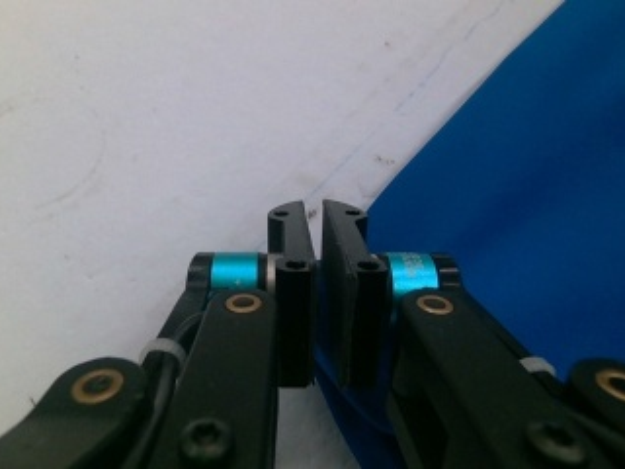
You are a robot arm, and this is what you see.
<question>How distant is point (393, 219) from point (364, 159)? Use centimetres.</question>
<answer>approx. 3 cm</answer>
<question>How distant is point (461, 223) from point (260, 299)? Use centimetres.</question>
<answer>approx. 7 cm</answer>
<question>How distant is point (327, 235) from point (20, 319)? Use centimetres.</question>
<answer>approx. 9 cm</answer>
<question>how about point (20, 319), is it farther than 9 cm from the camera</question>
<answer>yep</answer>
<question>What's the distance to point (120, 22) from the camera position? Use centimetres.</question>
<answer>approx. 17 cm</answer>
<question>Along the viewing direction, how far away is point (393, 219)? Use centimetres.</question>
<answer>approx. 12 cm</answer>
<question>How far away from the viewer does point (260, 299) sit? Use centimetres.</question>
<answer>approx. 7 cm</answer>
